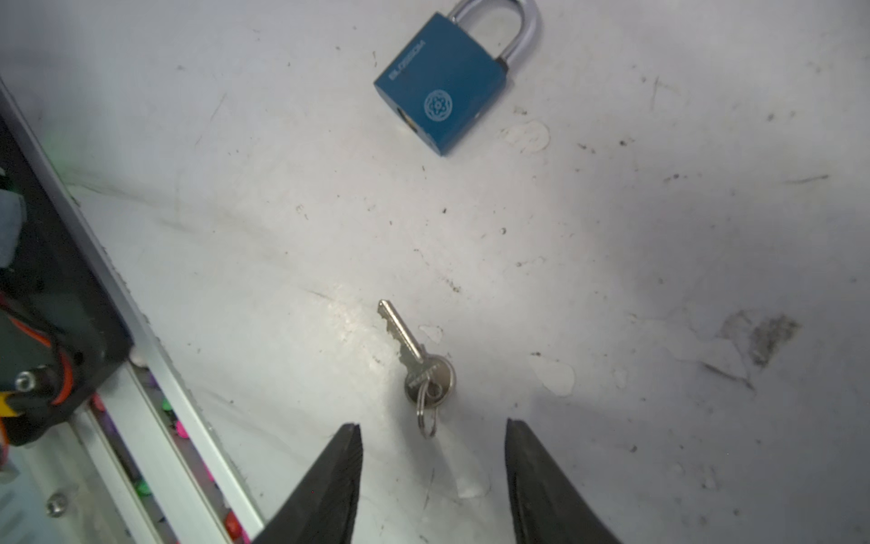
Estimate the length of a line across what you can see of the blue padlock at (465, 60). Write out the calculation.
True size ~ 3.7 cm
Endpoints: (425, 24), (501, 92)
Size in the image = sqrt((501 - 425)**2 + (92 - 24)**2) = 102 px
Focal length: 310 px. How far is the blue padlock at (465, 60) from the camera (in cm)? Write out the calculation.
Depth = focal length * true size / size in the image = 310 * 3.7 / 102 = 11.2 cm
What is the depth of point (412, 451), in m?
0.118
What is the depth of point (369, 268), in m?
0.125
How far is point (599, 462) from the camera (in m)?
0.107
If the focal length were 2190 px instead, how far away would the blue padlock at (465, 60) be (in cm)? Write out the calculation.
Depth = focal length * true size / size in the image = 2190 * 3.7 / 102 = 79.4 cm
